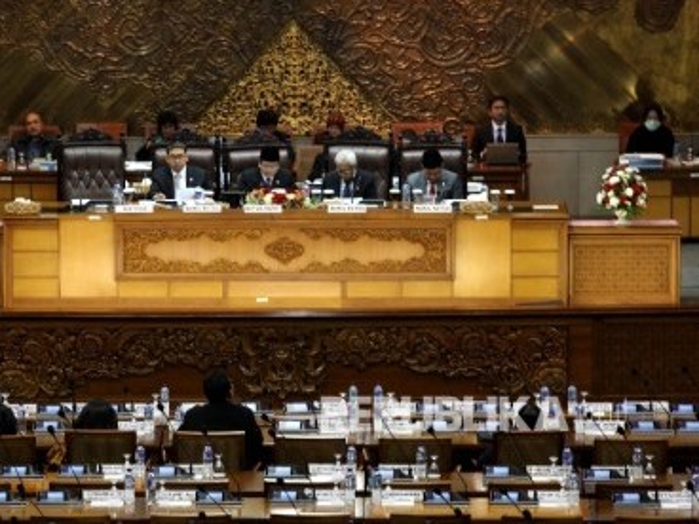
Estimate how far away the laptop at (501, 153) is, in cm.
2520.3
